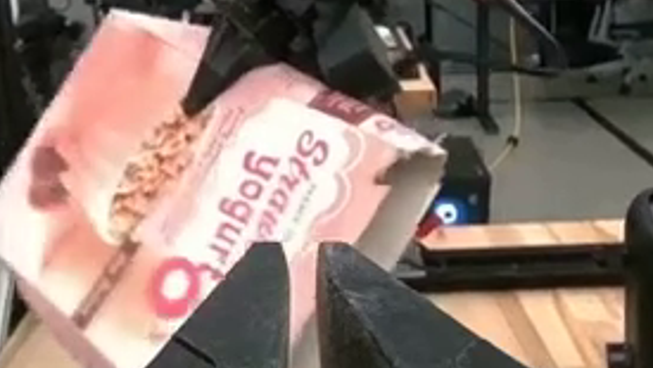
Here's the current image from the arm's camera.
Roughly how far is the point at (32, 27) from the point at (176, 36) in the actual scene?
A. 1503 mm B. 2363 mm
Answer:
A. 1503 mm
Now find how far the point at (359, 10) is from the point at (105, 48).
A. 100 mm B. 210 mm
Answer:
B. 210 mm
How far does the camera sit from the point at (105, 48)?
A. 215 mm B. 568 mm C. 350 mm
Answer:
B. 568 mm
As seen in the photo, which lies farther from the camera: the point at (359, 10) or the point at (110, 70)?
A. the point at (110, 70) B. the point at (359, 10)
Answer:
A. the point at (110, 70)
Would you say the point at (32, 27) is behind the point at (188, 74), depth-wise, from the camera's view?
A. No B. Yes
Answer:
B. Yes
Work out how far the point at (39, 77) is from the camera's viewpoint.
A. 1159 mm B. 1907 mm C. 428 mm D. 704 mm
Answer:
B. 1907 mm
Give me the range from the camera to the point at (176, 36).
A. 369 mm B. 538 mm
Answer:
B. 538 mm
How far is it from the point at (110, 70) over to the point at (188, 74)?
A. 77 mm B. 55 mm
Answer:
A. 77 mm
